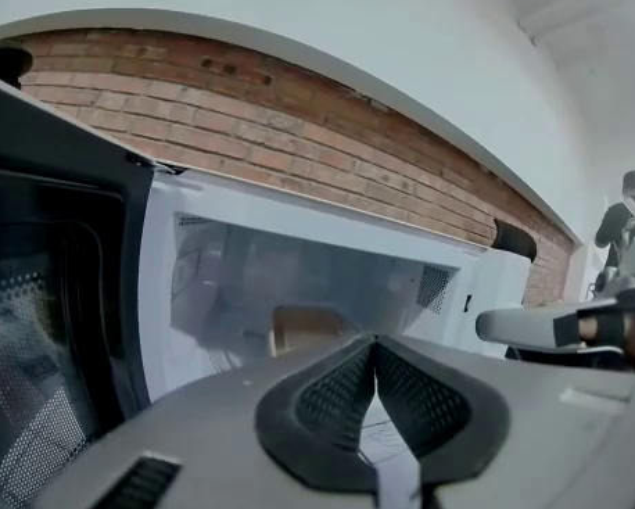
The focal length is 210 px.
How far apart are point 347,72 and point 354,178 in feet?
1.037

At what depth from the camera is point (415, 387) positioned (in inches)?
2.86

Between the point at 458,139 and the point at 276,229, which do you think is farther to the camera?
the point at 458,139

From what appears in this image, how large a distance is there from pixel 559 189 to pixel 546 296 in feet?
3.218

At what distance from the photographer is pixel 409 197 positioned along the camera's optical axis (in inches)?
26.49

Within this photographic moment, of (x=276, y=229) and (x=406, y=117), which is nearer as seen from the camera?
(x=276, y=229)

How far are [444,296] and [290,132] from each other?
1.896 feet

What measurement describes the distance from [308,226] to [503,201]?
1204 mm

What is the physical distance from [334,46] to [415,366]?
67.2cm

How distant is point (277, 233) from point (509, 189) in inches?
50.98

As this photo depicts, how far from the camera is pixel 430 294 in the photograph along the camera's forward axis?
0.249 m

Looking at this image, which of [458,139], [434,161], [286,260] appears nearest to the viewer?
[286,260]

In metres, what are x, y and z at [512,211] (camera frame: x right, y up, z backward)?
(1.080, 0.224, -0.836)

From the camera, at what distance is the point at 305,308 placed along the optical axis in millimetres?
316

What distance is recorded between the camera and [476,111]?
52.7 centimetres

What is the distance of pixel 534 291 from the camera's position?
104.7 centimetres

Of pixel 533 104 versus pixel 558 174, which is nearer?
pixel 533 104

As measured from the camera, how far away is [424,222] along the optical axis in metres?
0.704

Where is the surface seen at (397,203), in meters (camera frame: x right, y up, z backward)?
(0.271, 0.177, -0.666)

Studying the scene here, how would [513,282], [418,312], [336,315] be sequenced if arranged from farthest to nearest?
[336,315] > [418,312] > [513,282]

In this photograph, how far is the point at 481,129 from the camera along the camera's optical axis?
548mm

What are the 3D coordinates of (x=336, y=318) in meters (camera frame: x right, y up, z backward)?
(0.025, -0.093, -0.300)

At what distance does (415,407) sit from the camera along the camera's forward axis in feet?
0.238
